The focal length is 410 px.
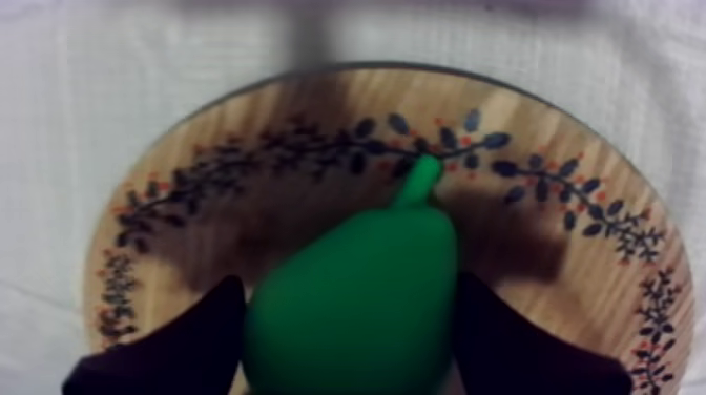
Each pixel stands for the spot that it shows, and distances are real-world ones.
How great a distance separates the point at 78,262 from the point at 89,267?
1.6 cm

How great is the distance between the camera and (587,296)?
136mm

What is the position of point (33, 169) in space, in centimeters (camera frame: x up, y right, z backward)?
(1.4, -15.8, -14.7)

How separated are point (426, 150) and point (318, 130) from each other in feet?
0.11

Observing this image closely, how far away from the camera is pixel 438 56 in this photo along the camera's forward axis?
0.397 feet

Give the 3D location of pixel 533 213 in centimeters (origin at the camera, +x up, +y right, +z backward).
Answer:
(-0.5, 5.6, -12.8)

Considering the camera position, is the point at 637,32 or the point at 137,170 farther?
the point at 137,170

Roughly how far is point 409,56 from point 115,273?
0.490 ft

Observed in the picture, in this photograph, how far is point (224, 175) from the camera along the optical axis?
13.4cm

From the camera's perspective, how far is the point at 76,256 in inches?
6.31

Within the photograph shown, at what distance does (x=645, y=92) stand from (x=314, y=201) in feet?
0.41

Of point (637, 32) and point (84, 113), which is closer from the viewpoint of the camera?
point (637, 32)

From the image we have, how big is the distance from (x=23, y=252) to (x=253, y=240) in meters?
0.15

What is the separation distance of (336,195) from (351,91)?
0.03m

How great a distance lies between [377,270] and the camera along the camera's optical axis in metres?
0.11

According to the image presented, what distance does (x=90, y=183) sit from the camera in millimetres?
146

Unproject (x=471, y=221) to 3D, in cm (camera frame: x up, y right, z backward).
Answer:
(-0.7, 3.5, -13.3)

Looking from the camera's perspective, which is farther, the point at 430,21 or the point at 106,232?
the point at 106,232

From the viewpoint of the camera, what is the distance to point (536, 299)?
0.14m

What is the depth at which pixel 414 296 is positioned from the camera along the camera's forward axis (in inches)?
4.34

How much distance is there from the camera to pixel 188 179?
13.5 cm
